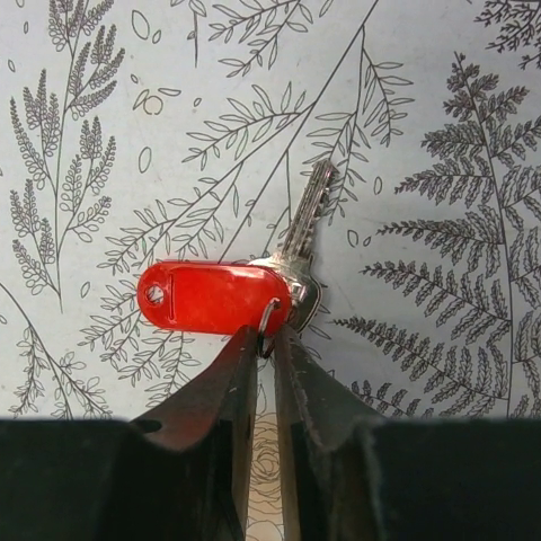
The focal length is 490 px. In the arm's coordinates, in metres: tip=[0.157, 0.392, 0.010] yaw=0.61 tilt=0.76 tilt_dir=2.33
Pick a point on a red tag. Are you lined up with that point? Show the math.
Red tag: pixel (197, 298)
Going straight down, the gripper lands at: (264, 335)
Error right in the picture ≈ -0.020 m
Error up in the picture ≈ 0.012 m
Picture right, in the arm's axes = (cos(yaw), sin(yaw)) = (cos(0.61), sin(0.61)) = (0.820, 0.573)
Picture up, in the arm's axes = (-sin(yaw), cos(yaw)) = (-0.573, 0.820)
Move = error right × picture right + error up × picture up = -0.020 × (0.820, 0.573) + 0.012 × (-0.573, 0.820) = (-0.023, -0.002) m
New position = tip + move = (0.157, 0.392) + (-0.023, -0.002) = (0.134, 0.390) m
Length of the move = √((-0.023)² + (-0.002)²) = 0.023 m
Lined up (within 0.02 m)? 0.023 ≥ 0.02, so no
